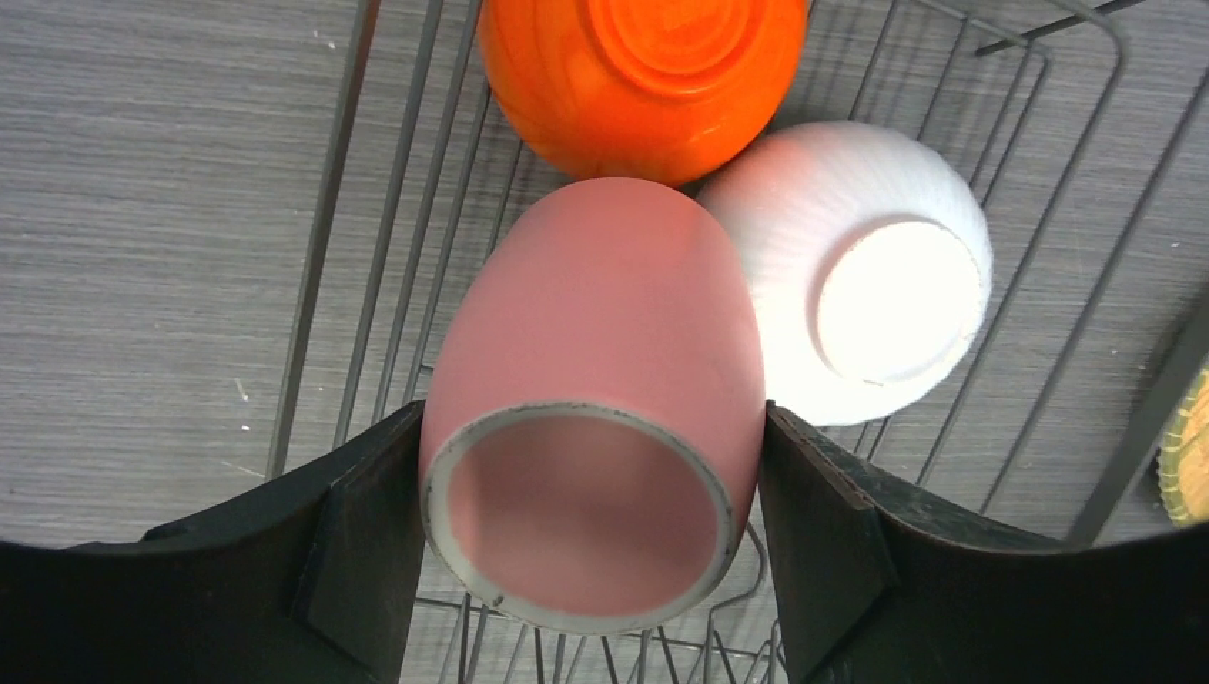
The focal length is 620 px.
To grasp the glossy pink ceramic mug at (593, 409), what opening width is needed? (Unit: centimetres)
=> about 6.5 centimetres
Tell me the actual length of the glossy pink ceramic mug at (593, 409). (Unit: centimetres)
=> about 11.0 centimetres
